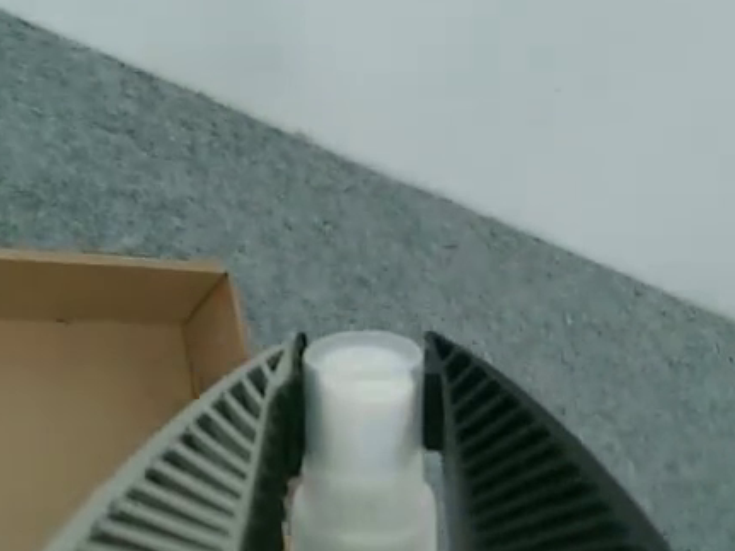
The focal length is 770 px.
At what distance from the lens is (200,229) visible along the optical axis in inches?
17.82

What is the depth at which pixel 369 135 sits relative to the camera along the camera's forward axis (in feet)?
1.85

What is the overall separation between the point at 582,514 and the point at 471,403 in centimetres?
2.8

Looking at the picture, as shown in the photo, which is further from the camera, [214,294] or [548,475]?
[214,294]

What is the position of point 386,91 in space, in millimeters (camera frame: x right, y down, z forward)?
(13, -127, 530)

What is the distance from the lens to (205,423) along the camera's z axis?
0.351 feet

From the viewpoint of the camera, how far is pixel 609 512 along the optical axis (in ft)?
0.29

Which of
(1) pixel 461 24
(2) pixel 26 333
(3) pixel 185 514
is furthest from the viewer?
(1) pixel 461 24

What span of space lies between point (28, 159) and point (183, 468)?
14.35 inches

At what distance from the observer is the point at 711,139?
1.813 ft

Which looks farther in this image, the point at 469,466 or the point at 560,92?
the point at 560,92

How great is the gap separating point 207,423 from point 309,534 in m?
0.04

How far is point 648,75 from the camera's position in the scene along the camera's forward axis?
19.99 inches

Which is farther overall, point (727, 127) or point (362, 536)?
point (727, 127)

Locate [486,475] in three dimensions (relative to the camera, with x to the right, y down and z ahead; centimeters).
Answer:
(1.5, 2.5, 9.8)

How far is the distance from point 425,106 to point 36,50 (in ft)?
0.81

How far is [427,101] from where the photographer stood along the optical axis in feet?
1.76

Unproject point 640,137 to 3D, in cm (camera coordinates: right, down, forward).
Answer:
(20.1, -10.2, 55.6)

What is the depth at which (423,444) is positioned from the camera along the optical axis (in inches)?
5.13

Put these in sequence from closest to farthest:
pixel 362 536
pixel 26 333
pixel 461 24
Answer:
1. pixel 362 536
2. pixel 26 333
3. pixel 461 24

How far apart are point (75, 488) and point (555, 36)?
1.232 ft

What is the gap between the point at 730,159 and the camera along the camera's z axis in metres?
0.57
